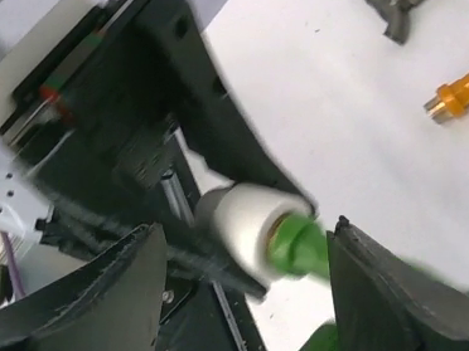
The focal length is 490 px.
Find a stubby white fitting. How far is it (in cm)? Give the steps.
Pixel: (247, 210)
Edges: (232, 257), (264, 187)
Size in pixels = √((264 - 232)² + (257 - 187)²) = 77 px
Physical size ≈ 3.4 cm
Depth = focal length · physical size / size in pixels = 490 · 3.4 / 77 = 21.6 cm
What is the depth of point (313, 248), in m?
0.193
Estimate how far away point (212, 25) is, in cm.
68.1
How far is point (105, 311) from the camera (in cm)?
8.8
